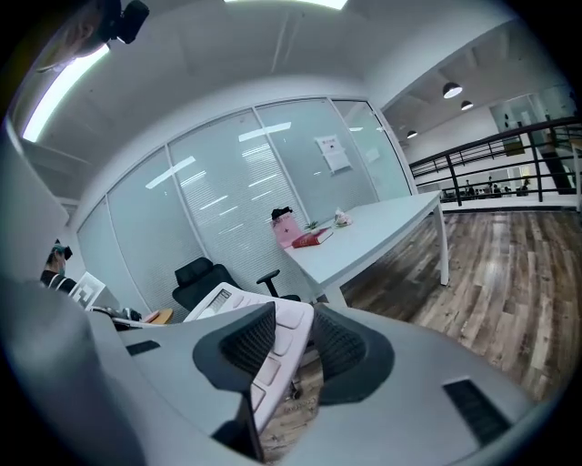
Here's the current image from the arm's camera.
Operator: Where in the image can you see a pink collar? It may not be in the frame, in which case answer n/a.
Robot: n/a
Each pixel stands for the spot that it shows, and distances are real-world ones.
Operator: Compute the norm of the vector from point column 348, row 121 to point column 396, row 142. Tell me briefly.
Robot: Estimated: 100 centimeters.
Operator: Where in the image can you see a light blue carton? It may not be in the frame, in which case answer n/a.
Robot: n/a
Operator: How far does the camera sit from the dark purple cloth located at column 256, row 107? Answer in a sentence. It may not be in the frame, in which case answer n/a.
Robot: n/a
